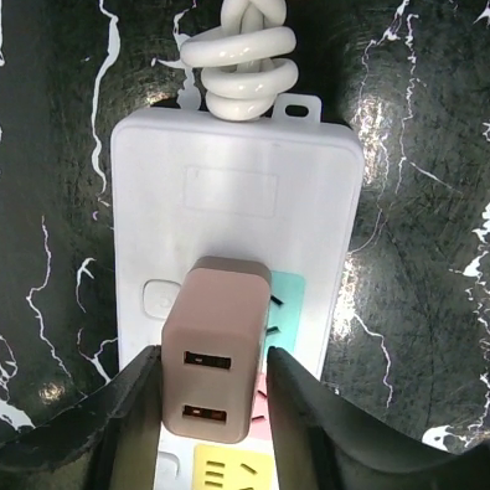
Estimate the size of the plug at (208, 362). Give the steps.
True size ≈ 5.5 cm
Edges: (197, 439), (224, 260)
Size in the image = √((224 - 197)² + (439 - 260)²) = 181 px
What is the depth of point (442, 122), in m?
0.161
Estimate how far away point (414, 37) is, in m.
0.151
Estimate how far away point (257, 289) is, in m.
0.143
